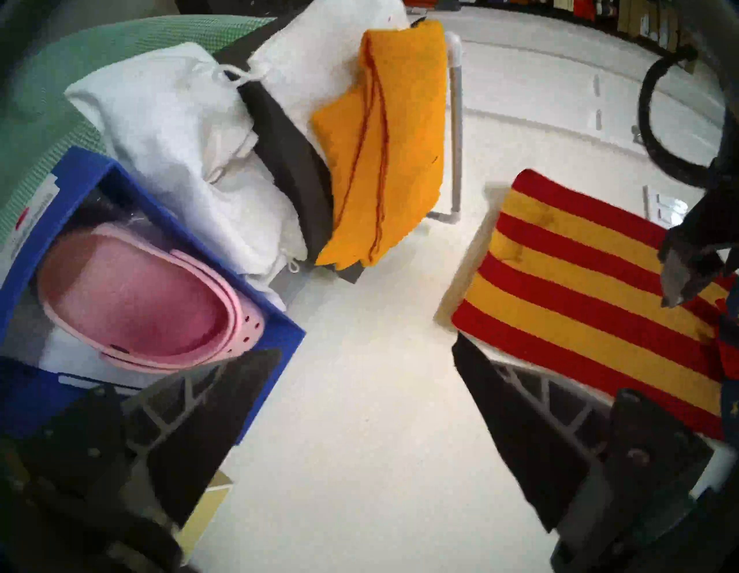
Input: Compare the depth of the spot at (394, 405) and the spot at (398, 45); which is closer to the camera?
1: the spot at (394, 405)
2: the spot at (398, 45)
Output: 2
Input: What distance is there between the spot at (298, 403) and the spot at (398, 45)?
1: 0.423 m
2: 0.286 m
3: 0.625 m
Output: 1
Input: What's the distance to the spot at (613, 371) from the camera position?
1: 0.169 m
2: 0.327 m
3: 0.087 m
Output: 2
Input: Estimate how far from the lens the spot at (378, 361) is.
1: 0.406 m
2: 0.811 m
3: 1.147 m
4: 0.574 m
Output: 1
